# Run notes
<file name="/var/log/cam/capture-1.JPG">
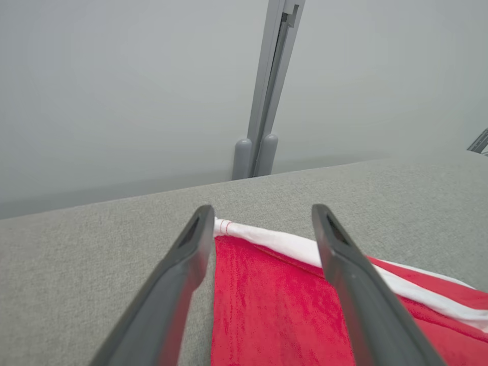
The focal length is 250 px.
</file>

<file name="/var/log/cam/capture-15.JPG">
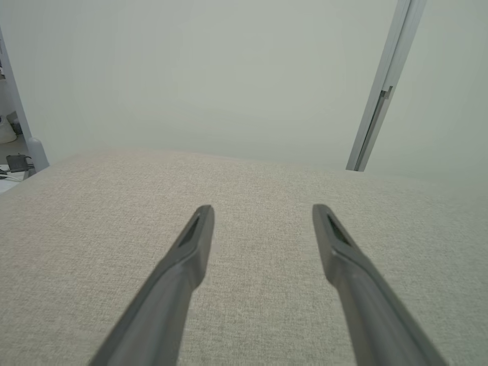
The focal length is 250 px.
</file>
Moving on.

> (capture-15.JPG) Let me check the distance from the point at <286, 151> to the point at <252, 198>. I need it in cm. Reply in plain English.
The point at <286, 151> and the point at <252, 198> sit about 41.5cm from each other.
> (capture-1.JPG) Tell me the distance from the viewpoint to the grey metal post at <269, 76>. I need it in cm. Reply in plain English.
The grey metal post at <269, 76> is at a depth of 46.5cm.
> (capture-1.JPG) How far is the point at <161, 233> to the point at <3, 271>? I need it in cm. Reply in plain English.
The direct distance between the point at <161, 233> and the point at <3, 271> works out to 12.1cm.
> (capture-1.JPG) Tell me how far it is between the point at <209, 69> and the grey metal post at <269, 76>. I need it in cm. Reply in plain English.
Measured point to point, the point at <209, 69> and the grey metal post at <269, 76> are 12.1cm apart.
